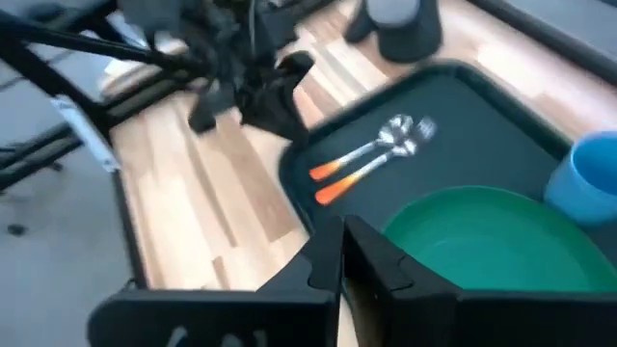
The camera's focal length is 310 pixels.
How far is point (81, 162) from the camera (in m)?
2.250
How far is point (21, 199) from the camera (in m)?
2.209
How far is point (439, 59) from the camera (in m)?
0.586
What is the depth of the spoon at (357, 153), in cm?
53.2
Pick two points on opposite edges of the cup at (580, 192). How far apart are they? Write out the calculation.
True size ≈ 9.9 cm
Opposite edges: (580, 140), (580, 225)
Apparent size = 225 - 140 = 85 px
